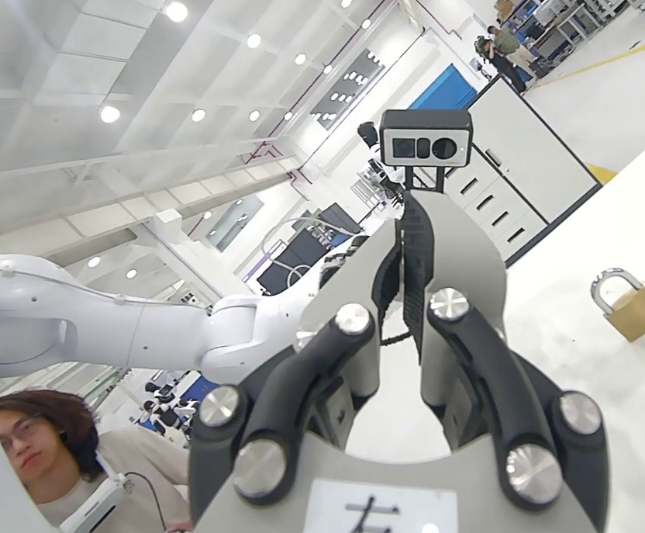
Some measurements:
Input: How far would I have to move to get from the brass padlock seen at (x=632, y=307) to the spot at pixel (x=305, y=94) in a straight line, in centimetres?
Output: 661.4 cm
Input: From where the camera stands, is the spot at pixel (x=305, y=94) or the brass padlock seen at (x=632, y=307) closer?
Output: the brass padlock seen at (x=632, y=307)
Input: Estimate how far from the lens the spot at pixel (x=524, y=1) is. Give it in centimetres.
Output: 440.7 cm
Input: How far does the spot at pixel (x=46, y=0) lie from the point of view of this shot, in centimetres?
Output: 268.7 cm
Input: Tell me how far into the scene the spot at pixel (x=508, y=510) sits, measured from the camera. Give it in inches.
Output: 2.3 in
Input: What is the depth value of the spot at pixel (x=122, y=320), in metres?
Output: 0.547 m
